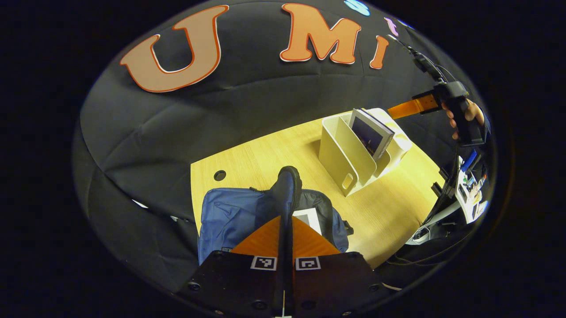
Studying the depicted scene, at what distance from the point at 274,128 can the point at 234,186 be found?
358 mm

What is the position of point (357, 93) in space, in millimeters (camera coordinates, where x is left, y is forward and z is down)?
(-430, 641, -435)

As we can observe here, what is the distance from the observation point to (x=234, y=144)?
0.638m

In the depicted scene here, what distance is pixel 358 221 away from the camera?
15.18 inches

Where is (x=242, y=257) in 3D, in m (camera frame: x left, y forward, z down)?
(0.024, 0.065, 0.068)

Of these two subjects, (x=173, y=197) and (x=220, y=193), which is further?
(x=173, y=197)

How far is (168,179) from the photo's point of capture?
51.0cm

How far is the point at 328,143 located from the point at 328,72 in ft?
1.155

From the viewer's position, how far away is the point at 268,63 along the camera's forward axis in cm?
34.0

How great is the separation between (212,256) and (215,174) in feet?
1.833

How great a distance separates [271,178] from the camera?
0.537 meters

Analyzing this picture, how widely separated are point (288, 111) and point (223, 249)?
629mm

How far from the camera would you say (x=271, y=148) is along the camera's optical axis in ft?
2.112

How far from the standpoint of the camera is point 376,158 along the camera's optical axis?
1.279ft

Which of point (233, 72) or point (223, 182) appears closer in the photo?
point (233, 72)

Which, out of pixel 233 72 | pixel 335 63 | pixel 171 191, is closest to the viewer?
pixel 233 72

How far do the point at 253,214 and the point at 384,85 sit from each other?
1.143 metres

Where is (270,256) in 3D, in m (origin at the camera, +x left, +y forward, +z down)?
(0.007, 0.073, 0.072)

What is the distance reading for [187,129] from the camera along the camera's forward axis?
1.410ft

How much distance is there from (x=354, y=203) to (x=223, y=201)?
16.91 inches

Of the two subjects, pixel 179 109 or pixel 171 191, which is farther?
pixel 171 191

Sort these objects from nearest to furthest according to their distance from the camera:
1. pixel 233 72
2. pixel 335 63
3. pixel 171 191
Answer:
1. pixel 233 72
2. pixel 335 63
3. pixel 171 191

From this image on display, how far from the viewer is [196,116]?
412 millimetres
